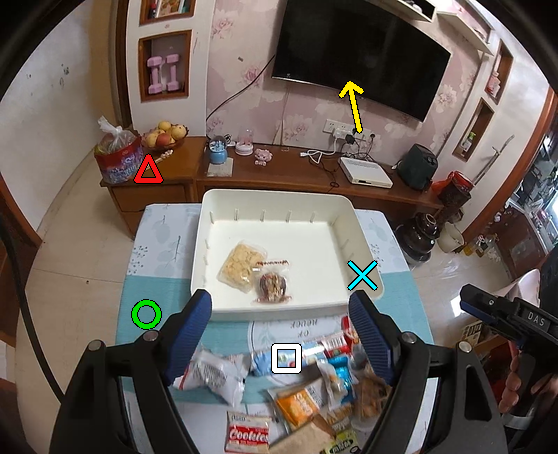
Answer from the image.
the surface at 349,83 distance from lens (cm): 92.9
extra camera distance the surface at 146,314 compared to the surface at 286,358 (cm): 5.2
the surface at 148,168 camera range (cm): 81.8
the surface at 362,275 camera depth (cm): 39.3
